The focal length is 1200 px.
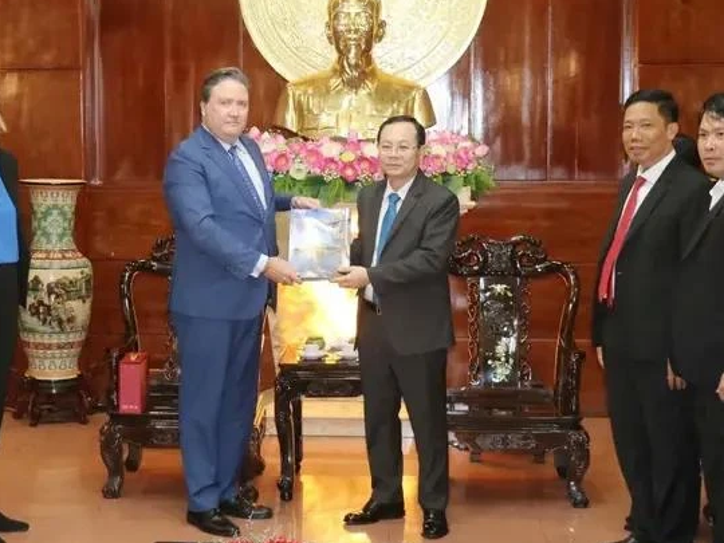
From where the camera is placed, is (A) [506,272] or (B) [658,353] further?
(A) [506,272]

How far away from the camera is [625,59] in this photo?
6352 millimetres

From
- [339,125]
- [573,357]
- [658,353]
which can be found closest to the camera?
[658,353]

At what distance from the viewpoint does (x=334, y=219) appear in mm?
4297

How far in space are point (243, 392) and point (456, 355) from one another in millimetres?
2431

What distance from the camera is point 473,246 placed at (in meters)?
5.11

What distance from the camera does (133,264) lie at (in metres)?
5.20

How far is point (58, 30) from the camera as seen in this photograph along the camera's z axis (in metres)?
6.30

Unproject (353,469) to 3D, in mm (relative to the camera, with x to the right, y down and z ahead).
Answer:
(-38, 851, 5156)

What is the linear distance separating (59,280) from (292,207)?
1.91 m

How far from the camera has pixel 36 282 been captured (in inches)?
233

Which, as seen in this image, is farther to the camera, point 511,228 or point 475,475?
point 511,228

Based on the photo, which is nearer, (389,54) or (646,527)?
(646,527)

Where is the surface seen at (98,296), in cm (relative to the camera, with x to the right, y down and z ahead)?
(-145, 14, 658)

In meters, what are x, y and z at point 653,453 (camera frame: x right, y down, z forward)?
(0.93, 0.58, 3.86)

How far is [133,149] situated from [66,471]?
2247 mm

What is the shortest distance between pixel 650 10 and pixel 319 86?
174 centimetres

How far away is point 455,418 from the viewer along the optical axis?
466 cm

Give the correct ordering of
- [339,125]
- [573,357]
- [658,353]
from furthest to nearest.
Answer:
[339,125] > [573,357] > [658,353]

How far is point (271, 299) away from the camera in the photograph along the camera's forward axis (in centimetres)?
454

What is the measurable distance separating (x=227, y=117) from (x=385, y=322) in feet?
2.91

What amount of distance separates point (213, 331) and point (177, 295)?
0.60 feet

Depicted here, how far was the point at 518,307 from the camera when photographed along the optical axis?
5.14m
